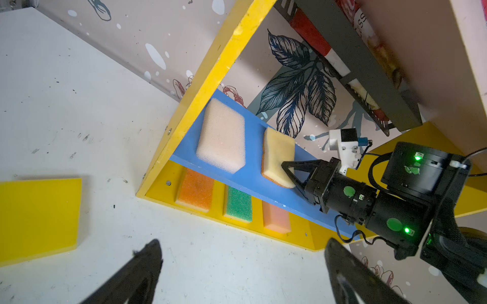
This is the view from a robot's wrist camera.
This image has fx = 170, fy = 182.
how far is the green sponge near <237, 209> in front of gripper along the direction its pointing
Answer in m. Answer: 0.225 m
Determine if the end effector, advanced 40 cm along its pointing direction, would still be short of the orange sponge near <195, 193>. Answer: nope
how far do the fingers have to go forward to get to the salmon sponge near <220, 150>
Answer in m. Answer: 0.157 m
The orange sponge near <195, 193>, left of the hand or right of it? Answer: left
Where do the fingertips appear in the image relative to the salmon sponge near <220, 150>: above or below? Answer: below
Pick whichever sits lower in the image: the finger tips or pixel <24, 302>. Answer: pixel <24, 302>
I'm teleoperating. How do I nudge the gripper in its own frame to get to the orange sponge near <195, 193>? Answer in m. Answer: left by 0.090 m, down by 0.139 m, forward by 0.205 m
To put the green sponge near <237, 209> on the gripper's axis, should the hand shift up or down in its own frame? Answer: down
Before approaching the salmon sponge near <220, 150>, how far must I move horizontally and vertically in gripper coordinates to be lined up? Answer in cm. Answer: left by 2.8 cm, down by 2.5 cm
